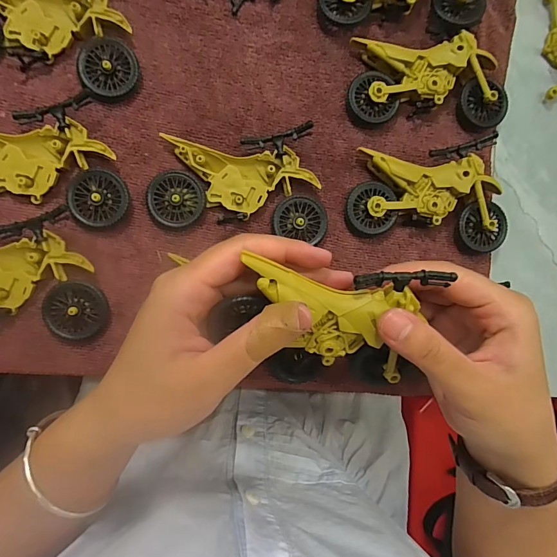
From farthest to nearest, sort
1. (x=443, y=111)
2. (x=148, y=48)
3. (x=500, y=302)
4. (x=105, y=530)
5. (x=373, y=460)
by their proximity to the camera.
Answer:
(x=373, y=460) > (x=443, y=111) > (x=148, y=48) > (x=105, y=530) > (x=500, y=302)

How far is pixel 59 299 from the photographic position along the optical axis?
0.238 meters

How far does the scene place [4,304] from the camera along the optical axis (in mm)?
236

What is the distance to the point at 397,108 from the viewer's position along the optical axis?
0.920 feet

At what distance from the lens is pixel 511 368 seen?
0.181 m

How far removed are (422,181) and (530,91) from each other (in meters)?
0.132

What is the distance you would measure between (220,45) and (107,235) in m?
0.151

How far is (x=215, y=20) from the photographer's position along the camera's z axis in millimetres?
264

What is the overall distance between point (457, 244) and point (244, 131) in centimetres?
17.7

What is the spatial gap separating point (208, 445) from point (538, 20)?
0.428 metres

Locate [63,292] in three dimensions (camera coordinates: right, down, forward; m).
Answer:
(-0.133, 0.009, 0.238)

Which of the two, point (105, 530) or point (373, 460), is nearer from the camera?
point (105, 530)

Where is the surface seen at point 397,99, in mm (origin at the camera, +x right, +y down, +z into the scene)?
(85, -127, 274)

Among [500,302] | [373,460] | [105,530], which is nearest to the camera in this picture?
[500,302]

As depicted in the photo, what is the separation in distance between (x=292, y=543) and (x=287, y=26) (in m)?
0.332

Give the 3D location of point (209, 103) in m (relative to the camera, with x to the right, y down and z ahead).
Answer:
(-0.047, -0.120, 0.263)

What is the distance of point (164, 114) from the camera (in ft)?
0.847

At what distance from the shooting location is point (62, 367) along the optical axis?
0.803 ft

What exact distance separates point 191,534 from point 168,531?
0.041 feet

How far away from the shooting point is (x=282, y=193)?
0.266 meters

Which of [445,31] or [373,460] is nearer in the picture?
[445,31]

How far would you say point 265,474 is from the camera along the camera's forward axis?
0.298 m

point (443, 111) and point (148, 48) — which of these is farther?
point (443, 111)
